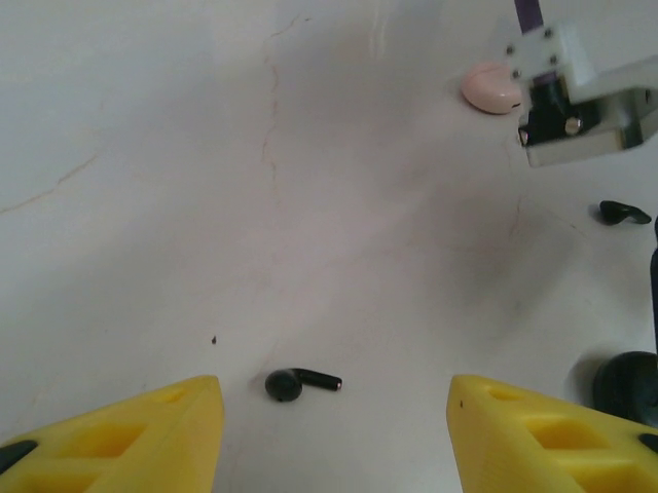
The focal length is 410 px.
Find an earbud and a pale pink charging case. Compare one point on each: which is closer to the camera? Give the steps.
Earbud: at (282, 382), depth ≈ 17.2 cm
Pale pink charging case: at (489, 89), depth ≈ 29.6 cm
Comparison: 17.2 < 29.6
Closer to the camera: earbud
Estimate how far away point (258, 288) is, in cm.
20.3
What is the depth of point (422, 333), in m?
0.197
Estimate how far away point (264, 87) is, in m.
0.300
